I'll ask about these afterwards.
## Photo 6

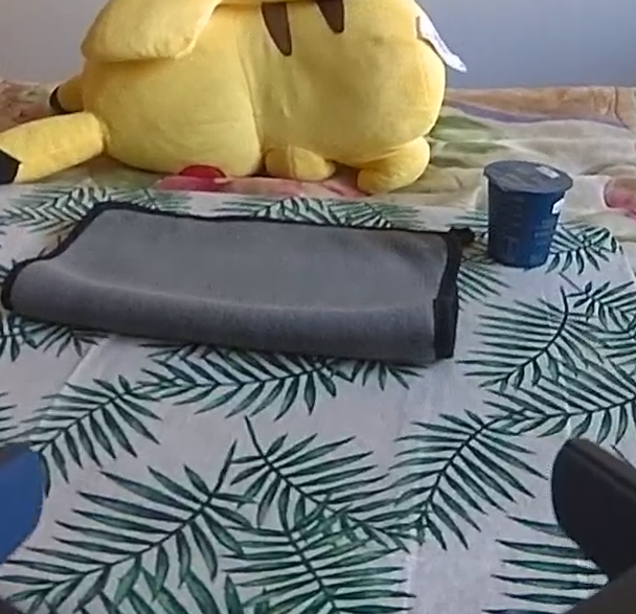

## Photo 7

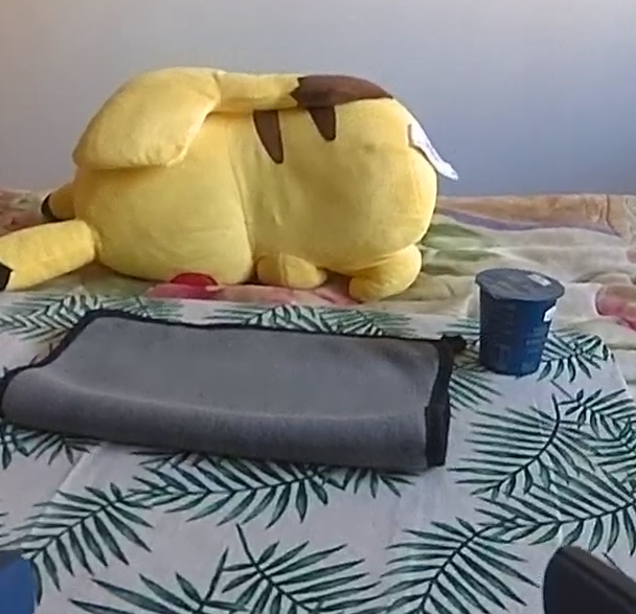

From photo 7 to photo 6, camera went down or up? down
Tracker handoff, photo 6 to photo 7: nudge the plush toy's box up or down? down
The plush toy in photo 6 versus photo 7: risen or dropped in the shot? risen
